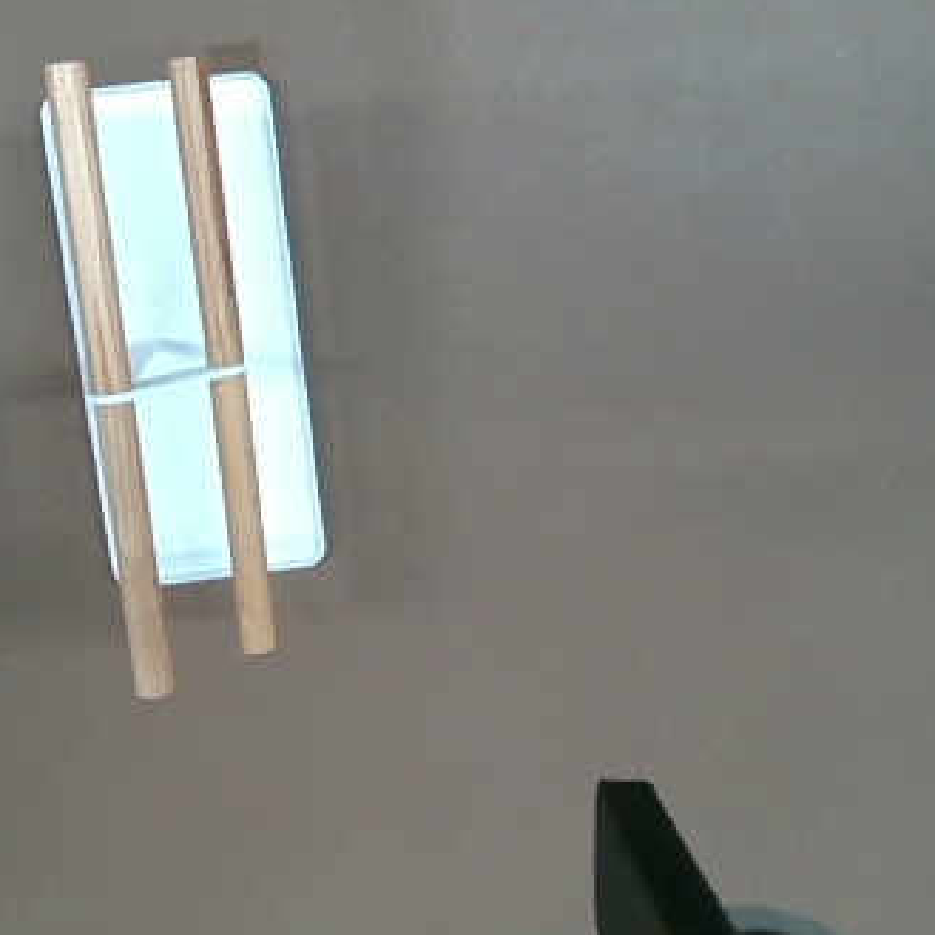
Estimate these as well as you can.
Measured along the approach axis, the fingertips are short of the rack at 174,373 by 0.35 m.
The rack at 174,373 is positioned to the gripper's left.
